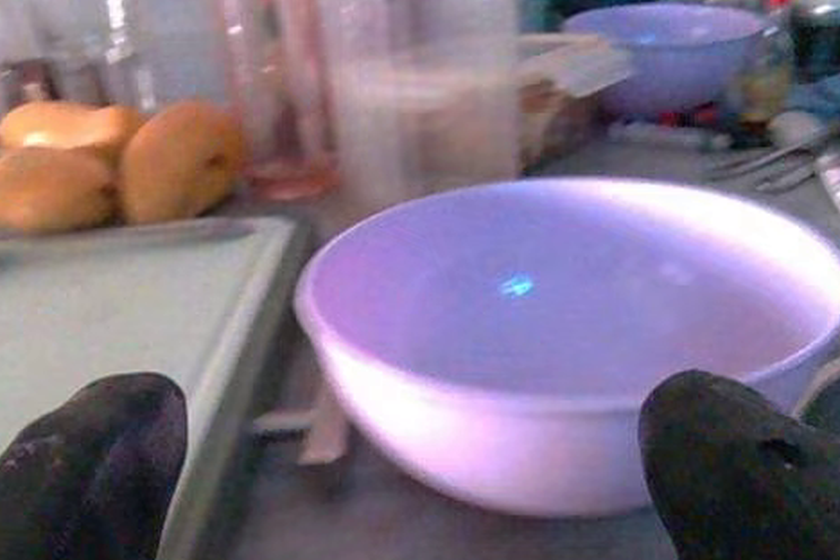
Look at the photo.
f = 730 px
Grasp planning: width of the lilac bowl (centimetres)? Reply in plain English. I'd say 11.1 centimetres.
How far from the camera would you say the lilac bowl is (centimetres)? Reply in plain English. About 24.1 centimetres.
